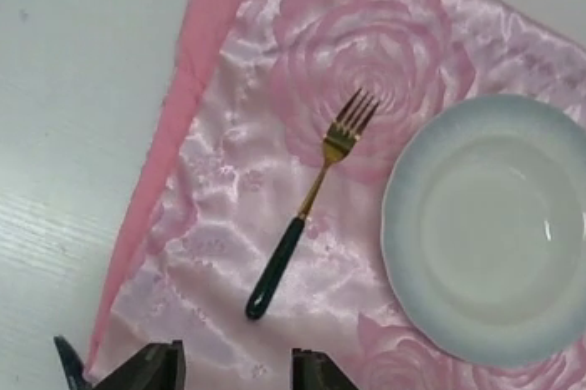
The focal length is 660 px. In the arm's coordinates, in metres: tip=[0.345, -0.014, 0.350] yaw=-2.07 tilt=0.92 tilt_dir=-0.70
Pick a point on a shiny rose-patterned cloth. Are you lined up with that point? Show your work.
Shiny rose-patterned cloth: pixel (320, 12)
Going straight down, the gripper lands at: (135, 317)
Error right in the picture ≈ 0.133 m
Error up in the picture ≈ 0.228 m
Picture right, in the arm's axes = (cos(yaw), sin(yaw)) = (cos(-2.07), sin(-2.07)) = (-0.479, -0.878)
Picture up, in the arm's axes = (-sin(yaw), cos(yaw)) = (0.878, -0.479)
Move = error right * picture right + error up * picture up = 0.133 * (-0.479, -0.878) + 0.228 * (0.878, -0.479) = (0.136, -0.226) m
Goal = tip + move = (0.345, -0.014) + (0.136, -0.226) = (0.481, -0.240) m
Length of the move = sqrt(0.136^2 + (-0.226)^2) = 0.264 m
Lined up (within 0.02 m)? 0.264 >= 0.02, so no
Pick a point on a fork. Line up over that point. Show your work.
Fork: pixel (344, 134)
Going straight down, the gripper lands at: (135, 317)
Error right in the picture ≈ 0.156 m
Error up in the picture ≈ 0.138 m
Picture right, in the arm's axes = (cos(yaw), sin(yaw)) = (cos(-2.07), sin(-2.07)) = (-0.479, -0.878)
Picture up, in the arm's axes = (-sin(yaw), cos(yaw)) = (0.878, -0.479)
Move = error right * picture right + error up * picture up = 0.156 * (-0.479, -0.878) + 0.138 * (0.878, -0.479) = (0.046, -0.203) m
Goal = tip + move = (0.345, -0.014) + (0.046, -0.203) = (0.391, -0.217) m
Length of the move = sqrt(0.046^2 + (-0.203)^2) = 0.208 m
Lined up to begin with (within 0.02 m)? 0.208 >= 0.02, so no
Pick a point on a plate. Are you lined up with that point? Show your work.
Plate: pixel (503, 213)
Going straight down, the gripper lands at: (135, 317)
Error right in the picture ≈ 0.295 m
Error up in the picture ≈ 0.083 m
Picture right, in the arm's axes = (cos(yaw), sin(yaw)) = (cos(-2.07), sin(-2.07)) = (-0.479, -0.878)
Picture up, in the arm's axes = (-sin(yaw), cos(yaw)) = (0.878, -0.479)
Move = error right * picture right + error up * picture up = 0.295 * (-0.479, -0.878) + 0.083 * (0.878, -0.479) = (-0.068, -0.299) m
Goal = tip + move = (0.345, -0.014) + (-0.068, -0.299) = (0.277, -0.313) m
Length of the move = sqrt((-0.068)^2 + (-0.299)^2) = 0.307 m
Lined up (within 0.02 m)? 0.307 >= 0.02, so no
